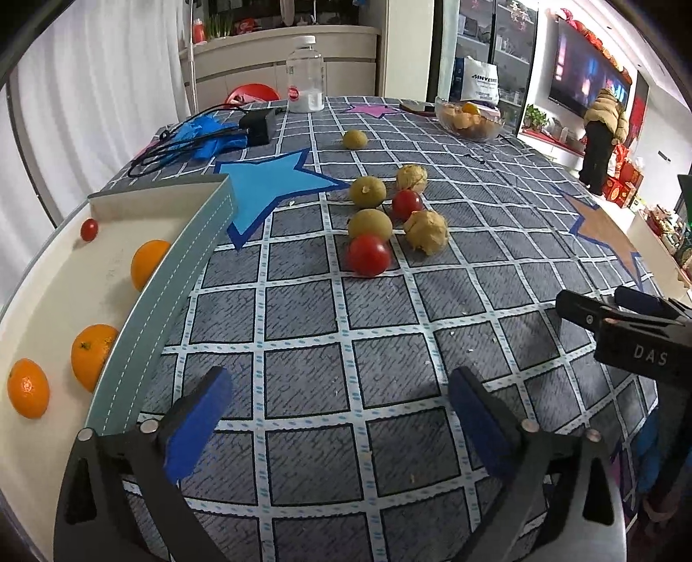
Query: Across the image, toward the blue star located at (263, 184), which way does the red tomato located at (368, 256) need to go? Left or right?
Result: left
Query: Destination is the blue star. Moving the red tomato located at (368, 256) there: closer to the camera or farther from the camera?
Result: farther
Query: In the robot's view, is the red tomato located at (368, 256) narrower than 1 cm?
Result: No.
